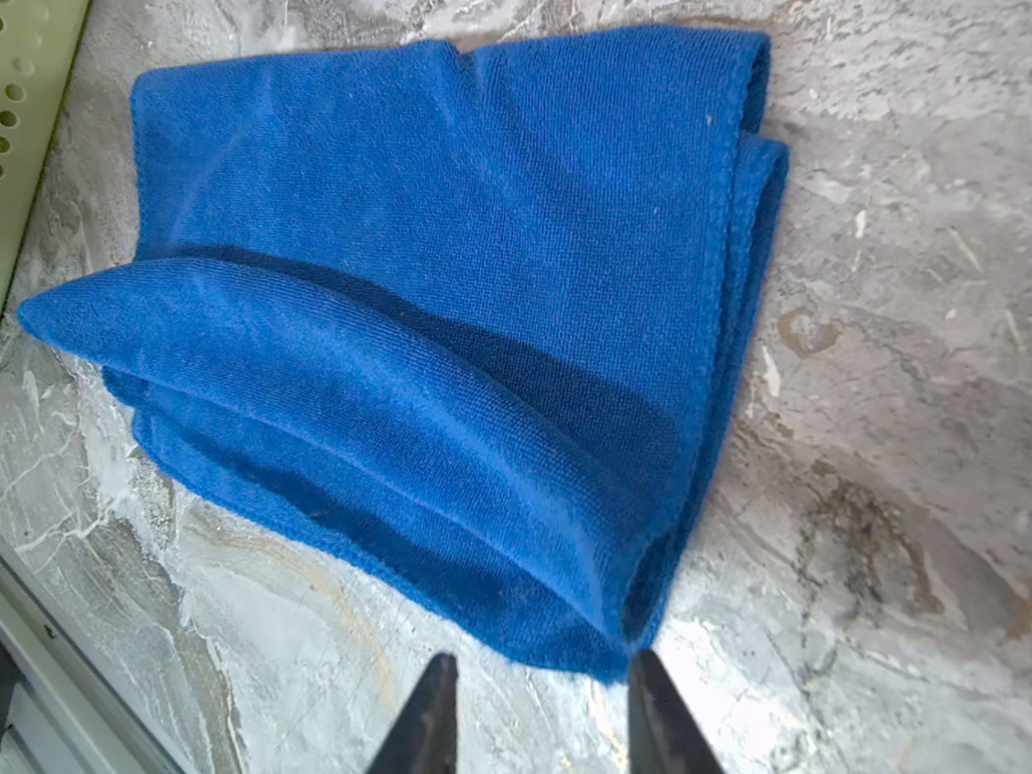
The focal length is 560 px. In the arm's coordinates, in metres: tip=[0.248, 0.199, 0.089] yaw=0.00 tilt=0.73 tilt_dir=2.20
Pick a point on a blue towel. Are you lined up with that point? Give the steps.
Blue towel: pixel (415, 333)
Where the gripper would land if it went straight down: (630, 600)
Gap right in the image ≈ -0.070 m
Gap up in the image ≈ 0.067 m
Image right, in the arm's axes = (cos(yaw), sin(yaw)) = (cos(0.00), sin(0.00)) = (1.000, 0.000)
Image up, in the arm's axes = (-sin(yaw), cos(yaw)) = (0.000, 1.000)
Move = gap right · image right + gap up · image up = -0.070 · (1.000, 0.000) + 0.067 · (0.000, 1.000) = (-0.070, 0.067) m
Target = tip + move = (0.248, 0.199) + (-0.070, 0.067) = (0.178, 0.266) m
Distance to move = √((-0.070)² + 0.067²) = 0.097 m
Lined up (within 0.02 m)? 0.097 ≥ 0.02, so no
